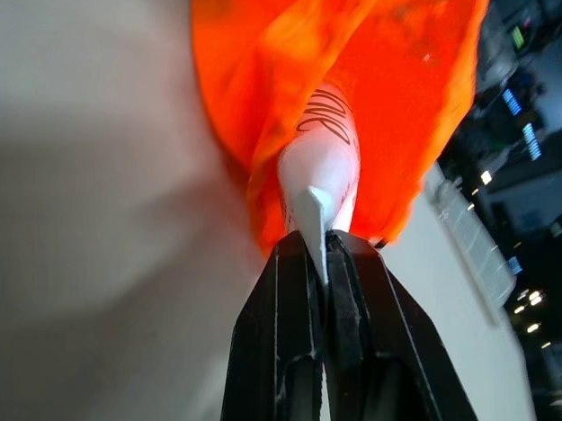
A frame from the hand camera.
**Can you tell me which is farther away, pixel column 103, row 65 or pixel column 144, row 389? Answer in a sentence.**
Out of pixel column 103, row 65 and pixel column 144, row 389, the one further from the camera is pixel column 103, row 65.

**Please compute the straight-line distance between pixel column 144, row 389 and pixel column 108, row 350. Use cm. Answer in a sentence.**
The distance of pixel column 144, row 389 from pixel column 108, row 350 is about 1.3 cm.

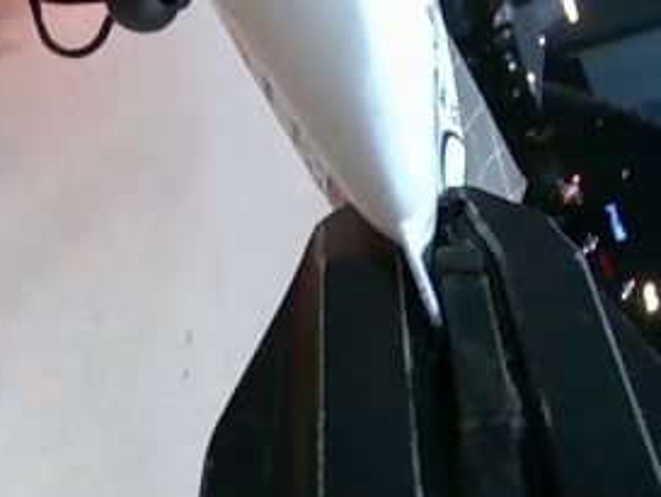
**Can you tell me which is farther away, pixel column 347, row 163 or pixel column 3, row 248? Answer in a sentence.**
Out of pixel column 347, row 163 and pixel column 3, row 248, the one further from the camera is pixel column 3, row 248.

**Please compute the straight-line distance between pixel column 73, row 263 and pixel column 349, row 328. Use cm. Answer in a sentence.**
The distance of pixel column 73, row 263 from pixel column 349, row 328 is about 17.1 cm.

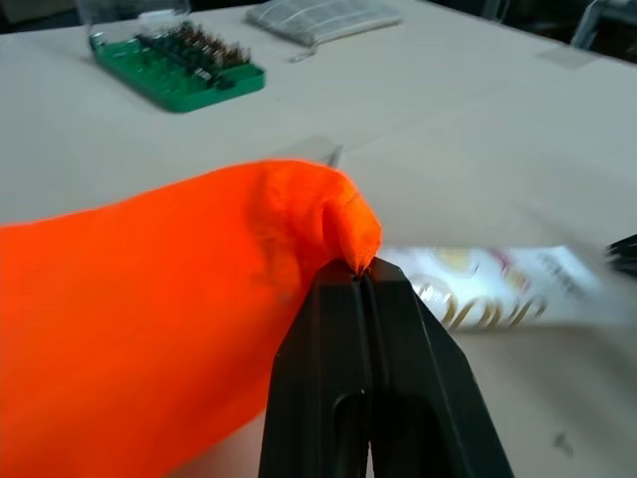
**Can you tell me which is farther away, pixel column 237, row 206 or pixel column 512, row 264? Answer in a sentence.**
Out of pixel column 237, row 206 and pixel column 512, row 264, the one further from the camera is pixel column 512, row 264.

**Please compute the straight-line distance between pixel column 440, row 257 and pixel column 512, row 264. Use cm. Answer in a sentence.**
The distance of pixel column 440, row 257 from pixel column 512, row 264 is about 3.9 cm.

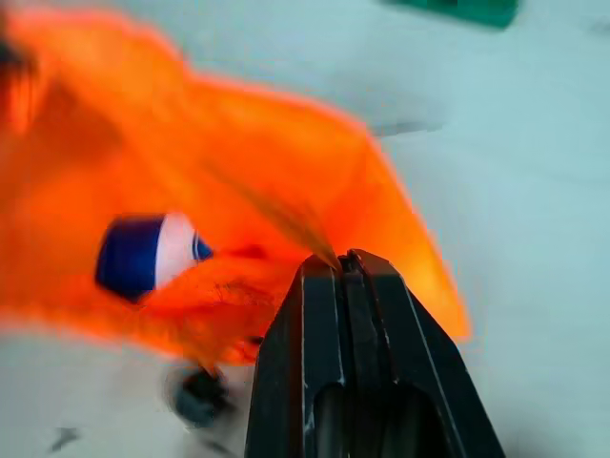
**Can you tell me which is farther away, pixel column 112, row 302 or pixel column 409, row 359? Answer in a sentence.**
Out of pixel column 112, row 302 and pixel column 409, row 359, the one further from the camera is pixel column 112, row 302.

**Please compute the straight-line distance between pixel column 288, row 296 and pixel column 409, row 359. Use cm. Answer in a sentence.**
The distance of pixel column 288, row 296 from pixel column 409, row 359 is about 2.5 cm.

